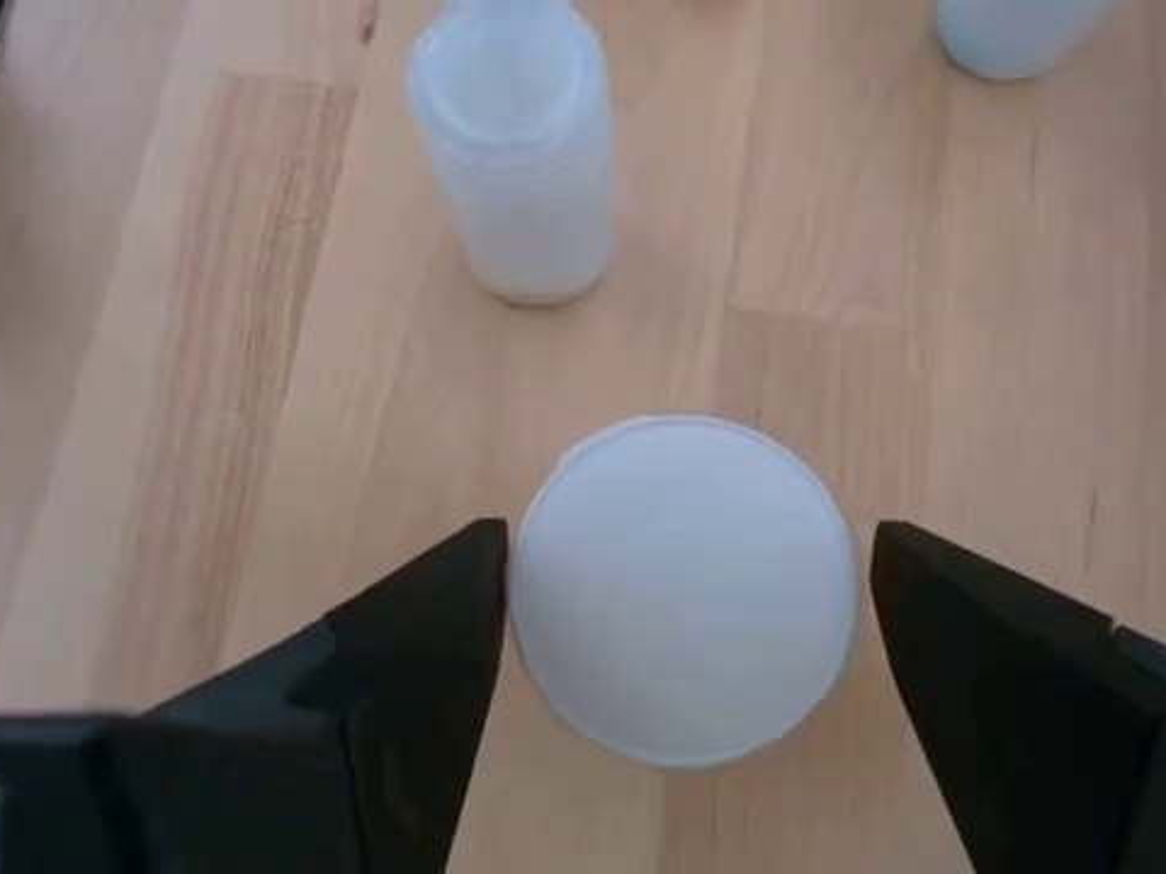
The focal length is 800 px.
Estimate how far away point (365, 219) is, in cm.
18.1
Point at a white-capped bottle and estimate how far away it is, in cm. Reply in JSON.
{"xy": [511, 86], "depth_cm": 11.6}
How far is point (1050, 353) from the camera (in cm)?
17.7
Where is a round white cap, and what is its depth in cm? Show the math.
Pixel: (683, 571)
Edges: (683, 416), (683, 765)
Span in the image = 765 - 416 = 349 px
Actual span ≈ 4.3 cm
Distance from the camera = focal length * actual span / span in the image = 800 * 4.3 / 349 = 9.9 cm
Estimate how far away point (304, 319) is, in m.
0.176
